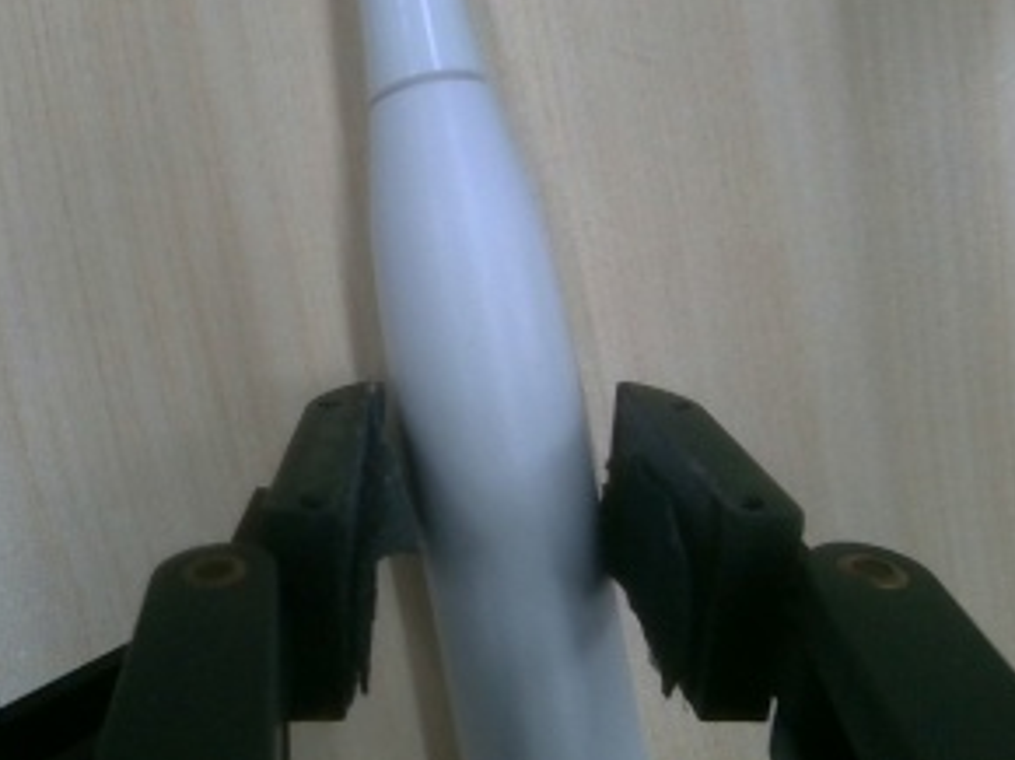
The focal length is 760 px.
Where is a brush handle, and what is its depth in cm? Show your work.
Position in the image: (481, 358)
Edges: (404, 410), (576, 378)
Span in the image = √((576 - 404)² + (410 - 378)²) = 175 px
Actual span ≈ 2.1 cm
Distance = focal length × actual span / span in the image = 760 × 2.1 / 175 = 9.1 cm
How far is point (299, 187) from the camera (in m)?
0.112
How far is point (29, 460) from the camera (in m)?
0.110
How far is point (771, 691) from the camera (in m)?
0.072
